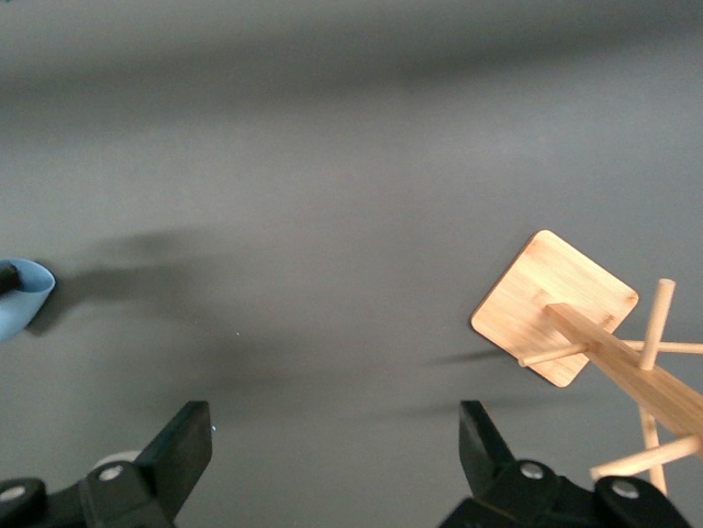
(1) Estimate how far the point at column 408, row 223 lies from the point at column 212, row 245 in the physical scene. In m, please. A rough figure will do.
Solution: 0.28 meters.
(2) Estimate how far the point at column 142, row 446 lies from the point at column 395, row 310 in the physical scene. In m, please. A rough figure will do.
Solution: 0.45 meters.
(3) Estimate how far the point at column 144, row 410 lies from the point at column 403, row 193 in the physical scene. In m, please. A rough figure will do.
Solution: 0.51 meters.
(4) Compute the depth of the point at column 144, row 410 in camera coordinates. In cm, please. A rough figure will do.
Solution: 65 centimeters.
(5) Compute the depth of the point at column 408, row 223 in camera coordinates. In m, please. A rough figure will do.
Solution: 0.57 meters.
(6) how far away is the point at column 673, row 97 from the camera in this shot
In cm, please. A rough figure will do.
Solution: 52 centimeters.
